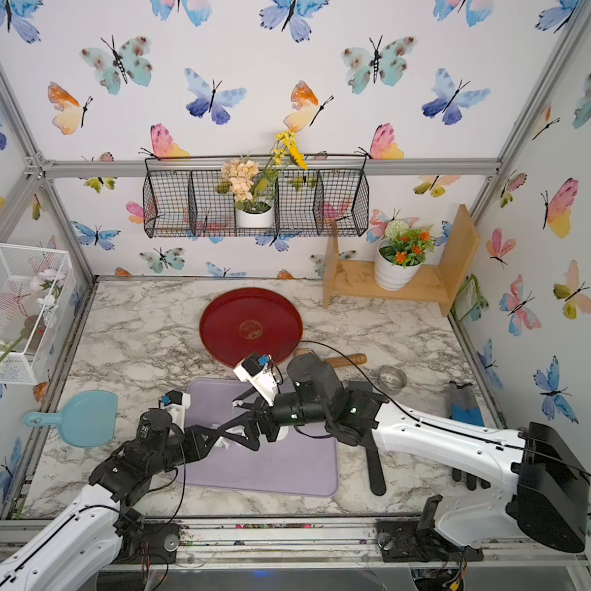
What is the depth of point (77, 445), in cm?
88.4
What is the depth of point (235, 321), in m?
1.11
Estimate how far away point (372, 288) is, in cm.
111.4
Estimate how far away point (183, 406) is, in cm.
77.4
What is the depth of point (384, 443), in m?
0.55
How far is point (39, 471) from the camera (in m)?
0.85
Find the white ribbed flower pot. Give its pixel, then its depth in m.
(389, 277), 1.059 m
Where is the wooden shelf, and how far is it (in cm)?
(356, 280), 113.0 cm
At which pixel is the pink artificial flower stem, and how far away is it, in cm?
(48, 306), 72.0 cm
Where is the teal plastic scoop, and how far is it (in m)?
(86, 418), 0.926 m
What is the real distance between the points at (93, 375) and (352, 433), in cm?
73.0
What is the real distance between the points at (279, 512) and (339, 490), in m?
0.14
